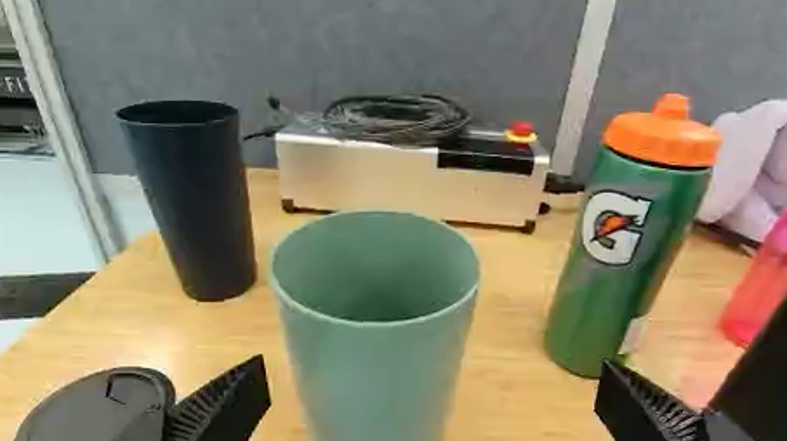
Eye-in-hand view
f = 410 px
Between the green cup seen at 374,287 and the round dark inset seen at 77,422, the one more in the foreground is the green cup.
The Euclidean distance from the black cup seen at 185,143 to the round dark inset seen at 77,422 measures 20.8 cm.
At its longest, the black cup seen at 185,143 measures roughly 17.8 cm.
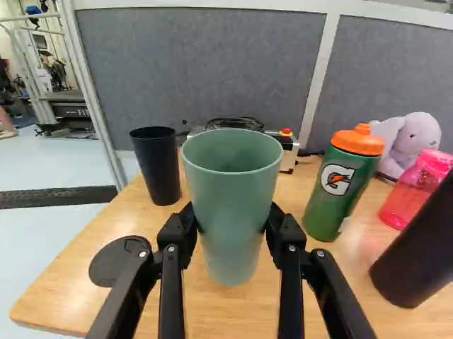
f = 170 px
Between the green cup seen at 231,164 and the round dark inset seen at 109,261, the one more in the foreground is the green cup.
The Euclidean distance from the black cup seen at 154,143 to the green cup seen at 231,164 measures 20.1 cm.
